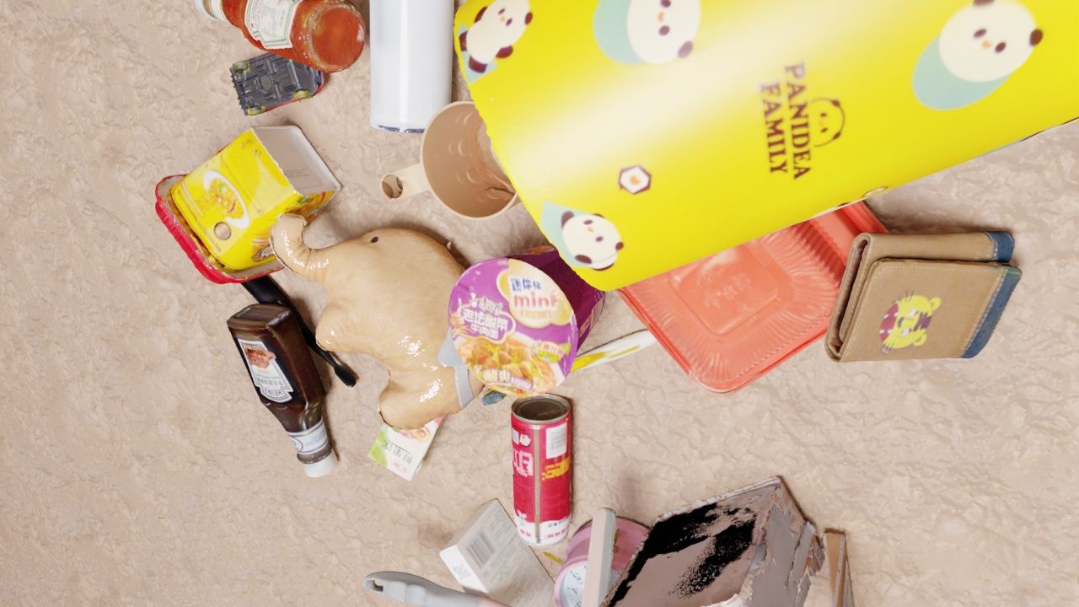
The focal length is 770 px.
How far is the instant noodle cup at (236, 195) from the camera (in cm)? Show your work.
Endpoints: (183, 250), (317, 152)
Real size ≈ 15.3 cm
Size in pixels = √((317 - 183)² + (250 - 152)²) = 166 px
Depth = focal length · real size / size in pixels = 770 · 15.3 / 166 = 71.0 cm
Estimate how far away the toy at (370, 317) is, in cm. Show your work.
Endpoints: (302, 217), (407, 430)
Real size ≈ 20.7 cm
Size in pixels = √((407 - 302)² + (430 - 217)²) = 237 px
Depth = focal length · real size / size in pixels = 770 · 20.7 / 237 = 67.3 cm
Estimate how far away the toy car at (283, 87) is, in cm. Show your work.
Endpoints: (239, 101), (324, 73)
Real size ≈ 8.0 cm
Size in pixels = √((324 - 239)² + (101 - 73)²) = 89 px
Depth = focal length · real size / size in pixels = 770 · 8.0 / 89 = 69.2 cm
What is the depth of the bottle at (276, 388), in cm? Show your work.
Endpoints: (252, 304), (327, 474)
Real size ≈ 19.3 cm
Size in pixels = √((327 - 252)² + (474 - 304)²) = 186 px
Depth = focal length · real size / size in pixels = 770 · 19.3 / 186 = 79.9 cm
